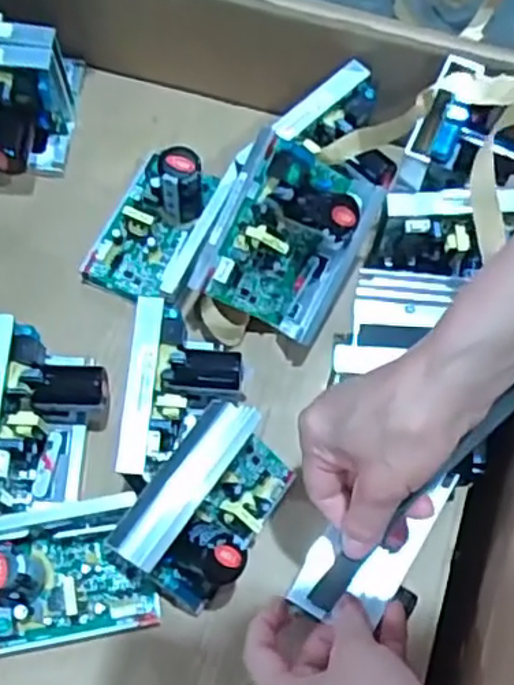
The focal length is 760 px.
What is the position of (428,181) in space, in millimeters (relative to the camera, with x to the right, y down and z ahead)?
(110, -102, 508)

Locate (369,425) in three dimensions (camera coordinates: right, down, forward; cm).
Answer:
(5.1, 3.8, 34.7)

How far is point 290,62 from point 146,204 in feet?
0.472

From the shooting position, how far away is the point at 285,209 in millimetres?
509

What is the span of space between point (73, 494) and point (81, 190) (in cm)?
24.1

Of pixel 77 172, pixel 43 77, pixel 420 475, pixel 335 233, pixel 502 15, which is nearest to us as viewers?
pixel 420 475

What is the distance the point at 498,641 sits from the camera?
0.358 meters

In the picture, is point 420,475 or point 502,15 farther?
point 502,15

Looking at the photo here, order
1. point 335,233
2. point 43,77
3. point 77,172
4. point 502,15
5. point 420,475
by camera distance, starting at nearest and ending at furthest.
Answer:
1. point 420,475
2. point 335,233
3. point 43,77
4. point 77,172
5. point 502,15

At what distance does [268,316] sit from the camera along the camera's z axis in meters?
0.538

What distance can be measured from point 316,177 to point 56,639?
0.342m

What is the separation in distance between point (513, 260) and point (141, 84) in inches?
15.74

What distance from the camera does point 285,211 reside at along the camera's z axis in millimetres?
510

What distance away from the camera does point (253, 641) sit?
15.68 inches

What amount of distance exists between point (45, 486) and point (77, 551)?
4.9cm

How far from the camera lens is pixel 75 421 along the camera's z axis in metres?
0.515

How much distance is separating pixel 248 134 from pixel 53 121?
5.91 inches

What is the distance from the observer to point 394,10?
2.911ft

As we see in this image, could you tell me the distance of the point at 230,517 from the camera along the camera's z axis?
469 mm

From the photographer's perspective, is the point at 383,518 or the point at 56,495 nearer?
the point at 383,518

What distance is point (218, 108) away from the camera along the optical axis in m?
0.629

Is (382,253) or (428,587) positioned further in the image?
(382,253)

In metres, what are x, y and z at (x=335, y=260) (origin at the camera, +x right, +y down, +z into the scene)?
(0.052, -0.053, 0.513)
